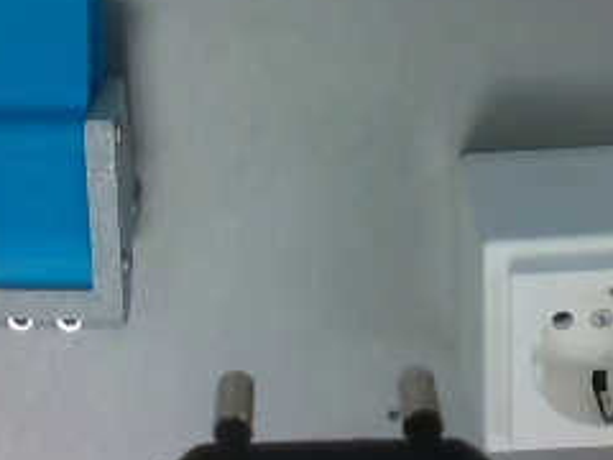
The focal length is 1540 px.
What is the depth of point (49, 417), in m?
0.44
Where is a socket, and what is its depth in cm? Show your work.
Position in the image: (601, 254)
Edges: (597, 149), (610, 445)
Size in pixels = √((610 - 597)² + (445 - 149)²) = 296 px
Real size ≈ 7.4 cm
Depth = focal length × real size / size in pixels = 1540 × 7.4 / 296 = 38.5 cm
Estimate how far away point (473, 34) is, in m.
0.38
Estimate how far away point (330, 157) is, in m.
0.40
